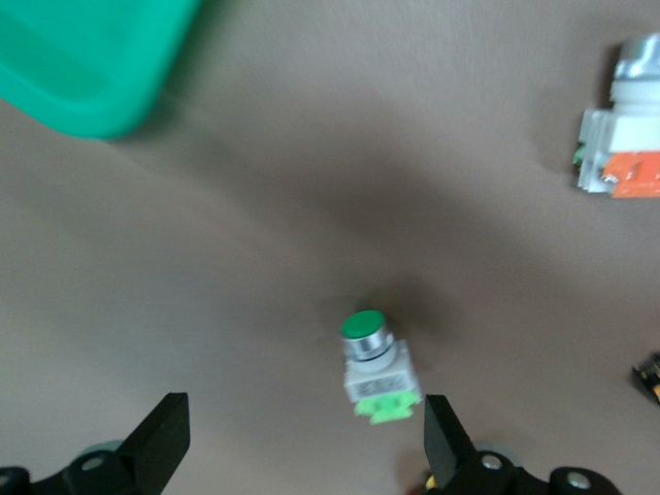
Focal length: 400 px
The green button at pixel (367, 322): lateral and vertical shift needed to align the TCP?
0.029 meters to the right / 0.018 meters up.

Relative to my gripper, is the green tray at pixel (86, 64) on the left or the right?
Left.

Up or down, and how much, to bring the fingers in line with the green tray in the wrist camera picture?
0.148 meters up.

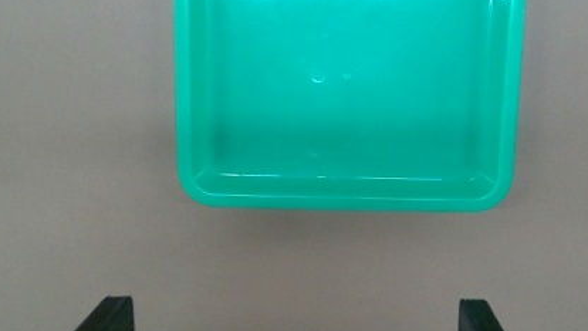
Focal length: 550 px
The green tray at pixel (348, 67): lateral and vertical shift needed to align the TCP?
0.026 meters to the right / 0.063 meters up.

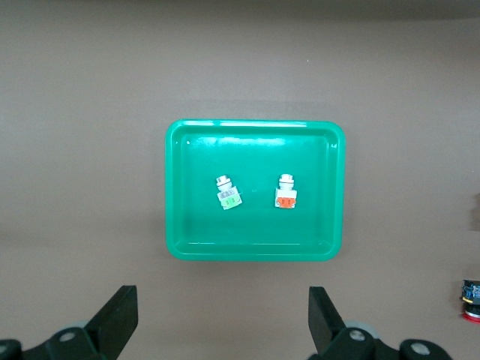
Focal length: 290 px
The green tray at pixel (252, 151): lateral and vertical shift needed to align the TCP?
0.029 meters to the right / 0.088 meters up.

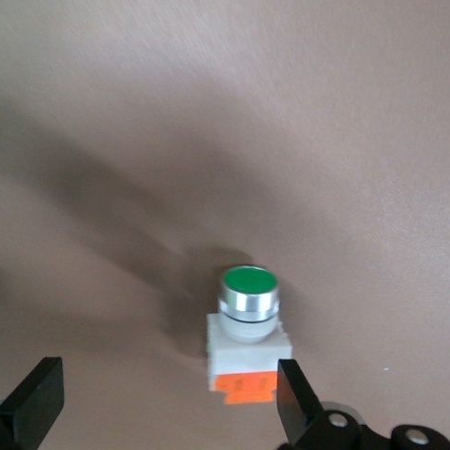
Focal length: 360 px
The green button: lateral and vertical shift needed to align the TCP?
0.034 meters to the right / 0.039 meters up.

